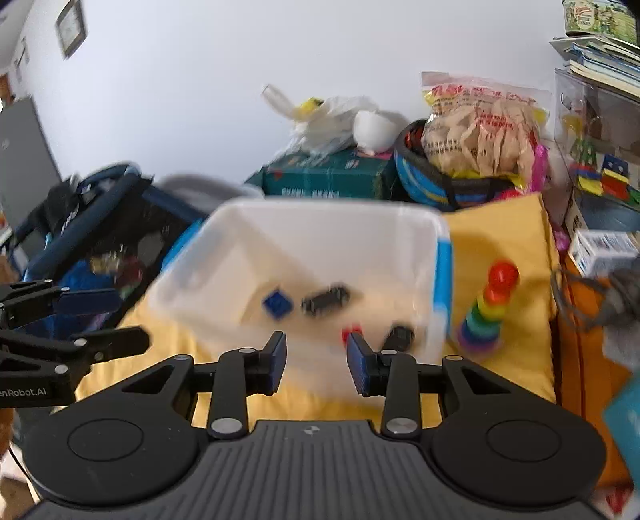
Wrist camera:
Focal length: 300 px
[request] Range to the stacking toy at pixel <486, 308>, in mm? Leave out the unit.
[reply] 256
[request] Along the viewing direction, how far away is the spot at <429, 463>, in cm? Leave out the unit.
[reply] 4.4
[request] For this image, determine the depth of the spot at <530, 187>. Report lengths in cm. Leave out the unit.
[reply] 34.8
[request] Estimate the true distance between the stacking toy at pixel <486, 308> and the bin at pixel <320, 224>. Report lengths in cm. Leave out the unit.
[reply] 19.8
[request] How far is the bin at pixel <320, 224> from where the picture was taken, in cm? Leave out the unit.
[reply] 33.1
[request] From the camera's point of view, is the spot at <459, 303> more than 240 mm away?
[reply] yes
